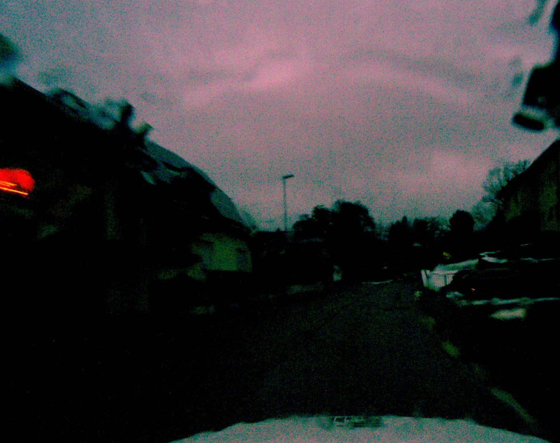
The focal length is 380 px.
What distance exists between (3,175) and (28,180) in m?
0.75

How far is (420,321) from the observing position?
1044 cm

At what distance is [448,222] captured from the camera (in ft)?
163

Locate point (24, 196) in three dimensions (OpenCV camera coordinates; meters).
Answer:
(-7.05, -0.57, 12.35)

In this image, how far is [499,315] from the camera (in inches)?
398

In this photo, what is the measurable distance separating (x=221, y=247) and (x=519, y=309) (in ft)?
53.7

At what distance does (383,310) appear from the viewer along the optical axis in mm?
13968

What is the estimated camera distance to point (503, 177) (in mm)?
8449

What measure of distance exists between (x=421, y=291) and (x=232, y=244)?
1250cm

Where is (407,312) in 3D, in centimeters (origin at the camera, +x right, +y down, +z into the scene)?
(477, 333, 1326)

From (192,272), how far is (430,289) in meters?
15.1

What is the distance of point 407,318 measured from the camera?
1147 centimetres

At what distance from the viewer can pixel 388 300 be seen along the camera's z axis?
18.5 metres

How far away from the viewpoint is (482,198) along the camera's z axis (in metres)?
8.72

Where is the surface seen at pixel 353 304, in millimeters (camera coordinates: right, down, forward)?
(3447, 3809, 16933)

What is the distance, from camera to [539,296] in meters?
14.2
